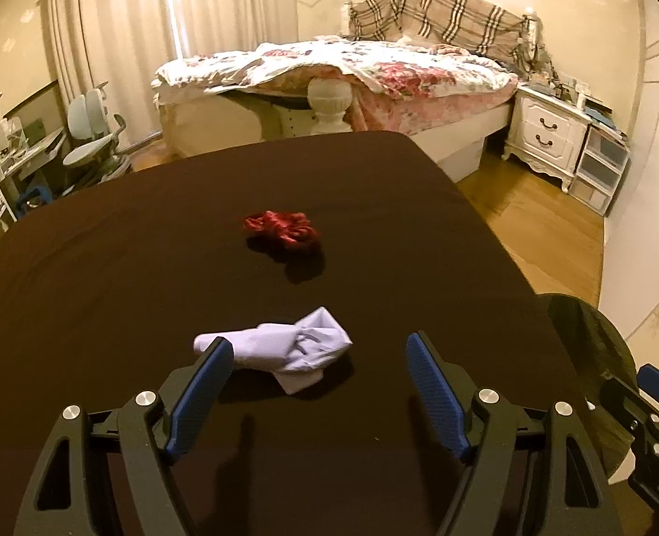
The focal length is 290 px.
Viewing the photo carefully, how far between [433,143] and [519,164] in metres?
1.143

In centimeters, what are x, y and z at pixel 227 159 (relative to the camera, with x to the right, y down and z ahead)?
(-12.1, -12.9, 31.0)

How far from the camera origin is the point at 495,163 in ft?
5.039

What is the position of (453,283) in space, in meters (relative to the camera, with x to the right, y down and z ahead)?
(0.079, 0.010, 0.169)

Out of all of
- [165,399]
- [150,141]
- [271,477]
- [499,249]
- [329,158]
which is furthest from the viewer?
[150,141]

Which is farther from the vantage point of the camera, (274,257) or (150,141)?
(150,141)

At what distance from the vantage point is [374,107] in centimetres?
59.1

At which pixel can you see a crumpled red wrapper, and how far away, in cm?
(280, 228), 18.4 cm

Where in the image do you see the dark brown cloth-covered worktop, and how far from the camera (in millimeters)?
(81, 279), 185 millimeters

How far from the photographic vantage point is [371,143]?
0.314 m

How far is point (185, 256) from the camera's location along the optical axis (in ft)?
0.648

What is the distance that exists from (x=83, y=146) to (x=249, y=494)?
242.3 cm

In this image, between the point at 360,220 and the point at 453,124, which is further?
the point at 453,124

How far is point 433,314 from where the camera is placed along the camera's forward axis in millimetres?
155

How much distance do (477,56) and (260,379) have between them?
2009 mm

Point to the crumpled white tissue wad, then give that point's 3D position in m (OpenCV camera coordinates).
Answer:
(280, 351), at (-0.022, 0.037, 0.123)

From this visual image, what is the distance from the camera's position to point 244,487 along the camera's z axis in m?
0.095

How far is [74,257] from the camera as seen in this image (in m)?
0.205

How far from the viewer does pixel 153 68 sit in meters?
1.686

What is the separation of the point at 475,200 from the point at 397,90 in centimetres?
83.8
